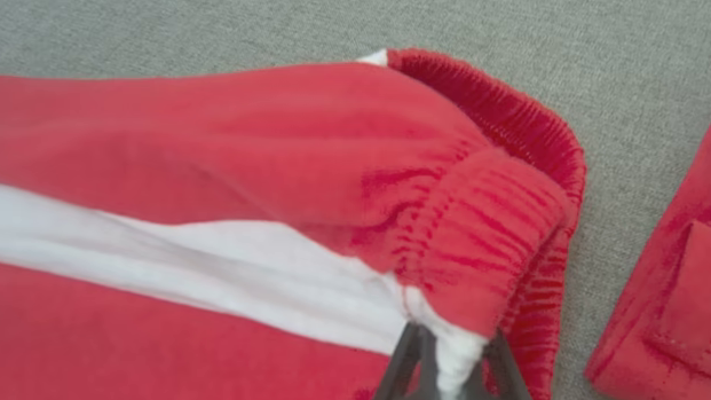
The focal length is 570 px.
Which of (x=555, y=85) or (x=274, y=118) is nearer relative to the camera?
(x=274, y=118)

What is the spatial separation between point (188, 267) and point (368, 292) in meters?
0.04

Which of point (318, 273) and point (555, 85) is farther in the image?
point (555, 85)

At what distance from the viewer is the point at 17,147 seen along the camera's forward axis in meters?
0.14

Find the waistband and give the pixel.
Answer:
(483, 208)

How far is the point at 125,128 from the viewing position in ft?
0.43

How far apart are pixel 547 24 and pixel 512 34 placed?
1.4 centimetres

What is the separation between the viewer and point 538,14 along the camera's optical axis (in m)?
0.20

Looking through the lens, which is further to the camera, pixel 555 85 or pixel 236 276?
pixel 555 85

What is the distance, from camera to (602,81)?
0.564 ft

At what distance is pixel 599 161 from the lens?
0.15 meters

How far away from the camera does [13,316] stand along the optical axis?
130 millimetres

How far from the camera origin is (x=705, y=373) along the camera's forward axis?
0.10 metres

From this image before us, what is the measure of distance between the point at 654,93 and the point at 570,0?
0.05 metres

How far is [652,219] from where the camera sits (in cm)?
14.0

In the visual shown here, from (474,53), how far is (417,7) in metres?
0.03

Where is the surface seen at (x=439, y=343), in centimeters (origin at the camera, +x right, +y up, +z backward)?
(1.2, -2.2, -8.3)

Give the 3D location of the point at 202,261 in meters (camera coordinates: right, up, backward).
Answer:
(-0.031, -0.013, -0.124)
